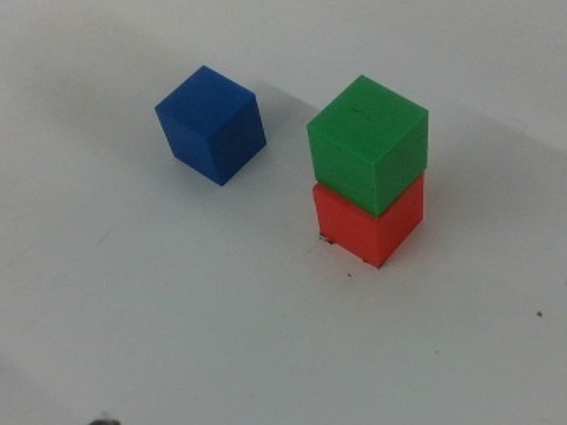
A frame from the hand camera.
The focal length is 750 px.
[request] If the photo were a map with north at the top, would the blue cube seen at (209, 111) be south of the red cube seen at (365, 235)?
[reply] No
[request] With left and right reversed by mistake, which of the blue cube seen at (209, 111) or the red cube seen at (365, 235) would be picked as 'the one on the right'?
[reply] The blue cube
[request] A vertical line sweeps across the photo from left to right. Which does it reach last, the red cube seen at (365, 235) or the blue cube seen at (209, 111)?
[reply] The red cube
